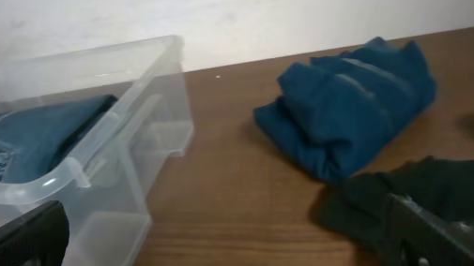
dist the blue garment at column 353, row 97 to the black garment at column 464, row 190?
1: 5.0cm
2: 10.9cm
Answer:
2
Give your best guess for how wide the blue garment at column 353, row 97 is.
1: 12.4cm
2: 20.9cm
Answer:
1
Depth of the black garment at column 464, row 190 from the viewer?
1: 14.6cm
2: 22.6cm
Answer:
2
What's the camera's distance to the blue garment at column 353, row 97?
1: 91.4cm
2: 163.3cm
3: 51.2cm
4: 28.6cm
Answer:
4
